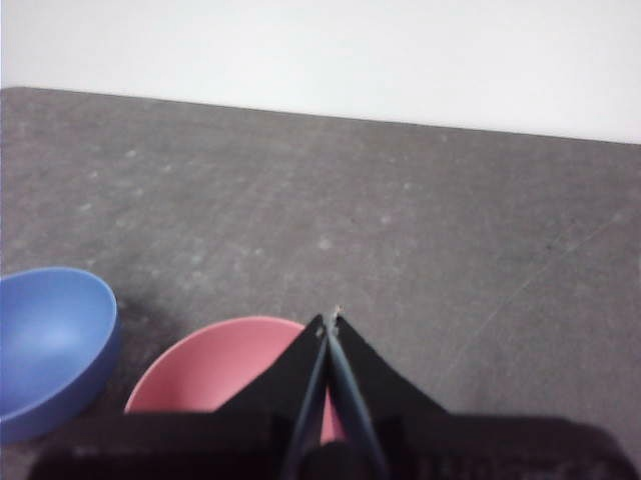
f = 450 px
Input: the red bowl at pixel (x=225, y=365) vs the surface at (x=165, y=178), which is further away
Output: the surface at (x=165, y=178)
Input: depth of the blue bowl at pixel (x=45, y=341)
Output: 403 mm
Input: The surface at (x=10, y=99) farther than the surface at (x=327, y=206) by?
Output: 282 mm
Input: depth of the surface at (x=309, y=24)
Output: 708 mm
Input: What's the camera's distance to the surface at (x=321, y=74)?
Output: 754 mm
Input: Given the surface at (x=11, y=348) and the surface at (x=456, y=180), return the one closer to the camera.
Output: the surface at (x=11, y=348)
